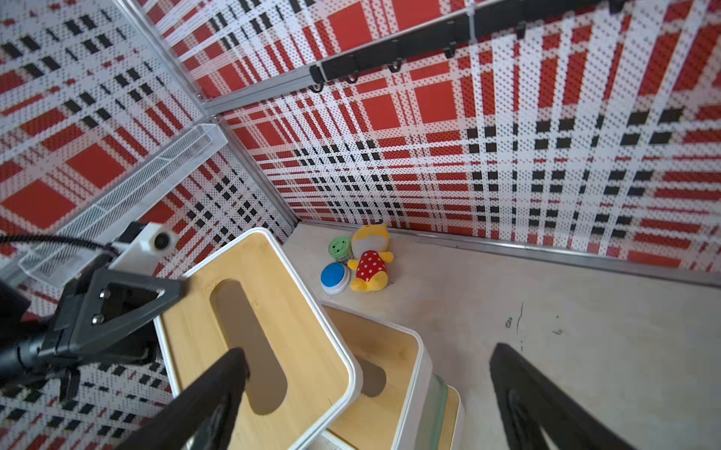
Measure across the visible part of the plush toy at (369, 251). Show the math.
True size: about 16.7 cm
Opposite edges: (367, 225), (373, 291)
Size in pixels = sqrt((373 - 367)^2 + (291 - 225)^2) = 66 px
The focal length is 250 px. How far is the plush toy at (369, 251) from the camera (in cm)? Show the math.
Depth = focal length * true size / size in pixels = 250 * 16.7 / 66 = 63.3 cm
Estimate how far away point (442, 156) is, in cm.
54.6
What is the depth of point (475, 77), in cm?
40.5
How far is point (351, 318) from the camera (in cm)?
33.7
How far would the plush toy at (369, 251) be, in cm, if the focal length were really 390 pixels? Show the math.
Depth = focal length * true size / size in pixels = 390 * 16.7 / 66 = 98.7 cm
